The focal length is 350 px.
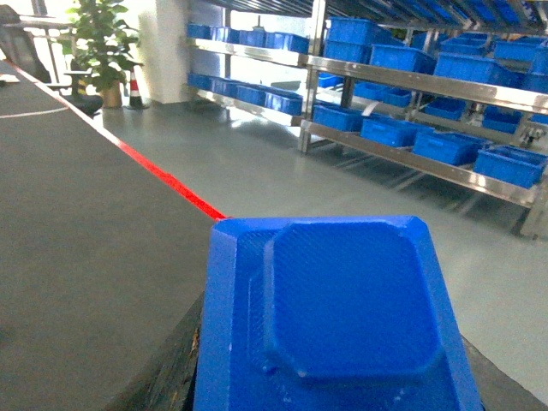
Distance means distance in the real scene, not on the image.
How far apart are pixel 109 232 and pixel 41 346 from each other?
257 mm

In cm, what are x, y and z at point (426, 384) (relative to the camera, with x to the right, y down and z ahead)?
(2.6, 3.0, 6.1)

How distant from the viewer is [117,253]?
1.887 feet

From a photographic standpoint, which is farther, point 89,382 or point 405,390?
point 89,382

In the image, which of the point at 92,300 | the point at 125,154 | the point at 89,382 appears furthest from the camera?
the point at 125,154

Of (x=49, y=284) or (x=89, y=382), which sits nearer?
(x=89, y=382)

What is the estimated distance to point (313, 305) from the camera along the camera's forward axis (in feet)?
0.203

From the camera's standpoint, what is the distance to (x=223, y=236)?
0.071 m

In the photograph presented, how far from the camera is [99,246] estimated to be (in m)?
0.588

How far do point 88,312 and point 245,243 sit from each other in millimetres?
476

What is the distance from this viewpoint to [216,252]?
70mm

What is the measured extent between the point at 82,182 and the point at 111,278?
0.386 m

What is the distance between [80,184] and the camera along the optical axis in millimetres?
789

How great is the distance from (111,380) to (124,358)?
1.16 inches

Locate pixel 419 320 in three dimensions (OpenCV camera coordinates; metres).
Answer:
(0.024, 0.019, 0.061)

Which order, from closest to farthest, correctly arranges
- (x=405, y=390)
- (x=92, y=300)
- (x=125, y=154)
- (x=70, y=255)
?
(x=405, y=390), (x=92, y=300), (x=70, y=255), (x=125, y=154)

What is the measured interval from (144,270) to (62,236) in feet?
0.606

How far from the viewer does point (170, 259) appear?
576mm

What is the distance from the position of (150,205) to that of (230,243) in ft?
2.340

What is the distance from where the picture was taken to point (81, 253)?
1.859 feet

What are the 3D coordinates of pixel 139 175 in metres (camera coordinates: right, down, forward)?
(-0.348, -0.094, 0.852)

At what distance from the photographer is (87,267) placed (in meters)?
0.537

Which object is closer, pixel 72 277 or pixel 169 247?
pixel 72 277
